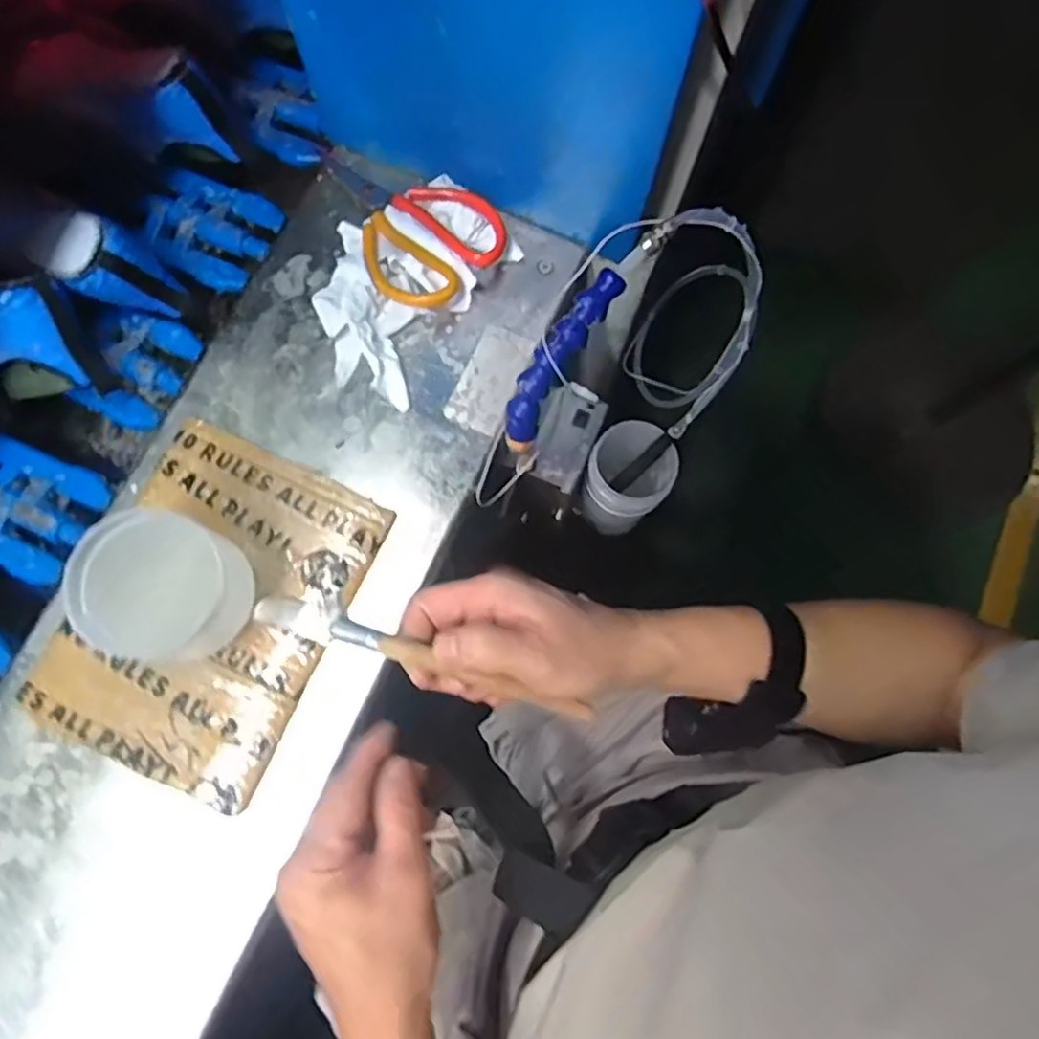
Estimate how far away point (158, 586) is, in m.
0.399
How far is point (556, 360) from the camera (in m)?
0.448
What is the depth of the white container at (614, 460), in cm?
57.9
